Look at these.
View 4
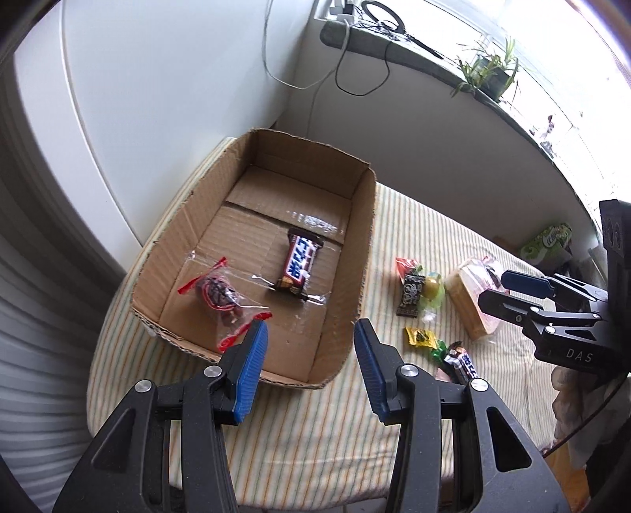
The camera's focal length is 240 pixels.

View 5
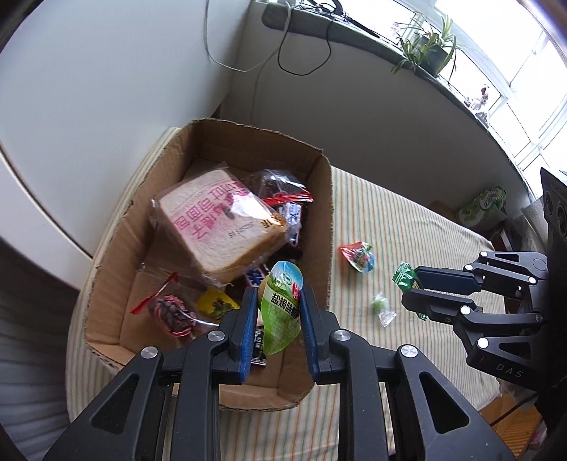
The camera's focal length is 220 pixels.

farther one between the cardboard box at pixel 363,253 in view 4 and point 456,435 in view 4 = cardboard box at pixel 363,253 in view 4
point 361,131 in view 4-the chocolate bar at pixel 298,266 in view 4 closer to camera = chocolate bar at pixel 298,266 in view 4
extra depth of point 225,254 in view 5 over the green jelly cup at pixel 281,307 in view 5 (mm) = 60
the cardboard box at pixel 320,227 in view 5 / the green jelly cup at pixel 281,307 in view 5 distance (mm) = 119
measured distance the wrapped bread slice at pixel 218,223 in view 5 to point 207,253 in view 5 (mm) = 26
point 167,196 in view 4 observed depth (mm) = 252
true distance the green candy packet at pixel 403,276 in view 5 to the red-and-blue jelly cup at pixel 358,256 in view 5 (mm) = 118
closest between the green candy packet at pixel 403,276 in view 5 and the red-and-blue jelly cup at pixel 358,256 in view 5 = green candy packet
